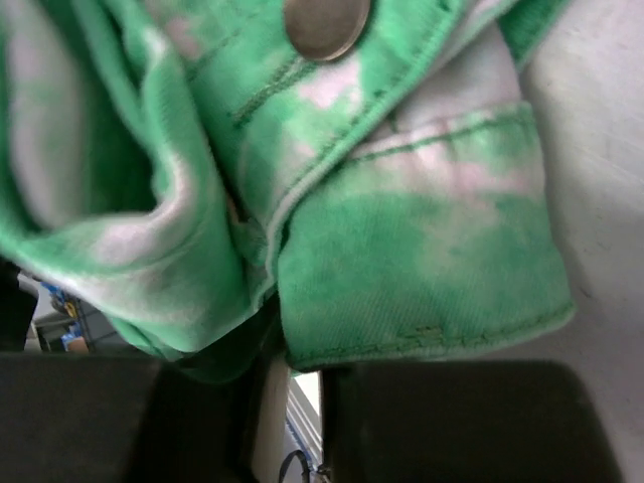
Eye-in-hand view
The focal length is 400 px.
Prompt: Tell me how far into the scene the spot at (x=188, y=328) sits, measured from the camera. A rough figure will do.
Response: about 0.09 m

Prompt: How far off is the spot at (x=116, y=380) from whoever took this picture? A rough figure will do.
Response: about 0.03 m

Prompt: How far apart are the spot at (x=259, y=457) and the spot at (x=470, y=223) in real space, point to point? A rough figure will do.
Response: about 0.06 m

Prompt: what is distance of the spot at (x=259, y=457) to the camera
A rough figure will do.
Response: about 0.08 m

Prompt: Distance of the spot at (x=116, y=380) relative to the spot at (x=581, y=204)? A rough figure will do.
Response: about 0.08 m

